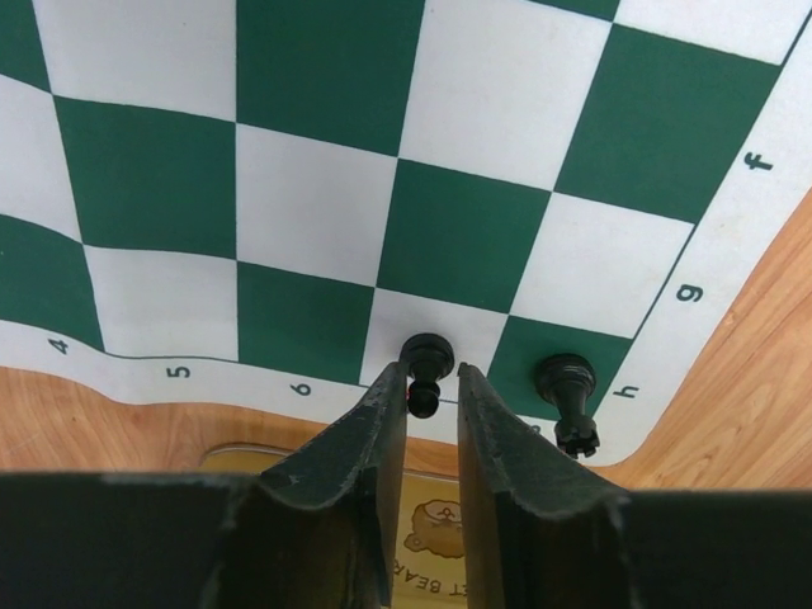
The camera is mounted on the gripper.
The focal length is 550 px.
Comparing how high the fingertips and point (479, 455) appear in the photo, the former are higher.
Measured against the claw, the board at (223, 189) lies left.
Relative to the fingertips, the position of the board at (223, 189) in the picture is higher.
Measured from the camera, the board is 13.3 cm away.
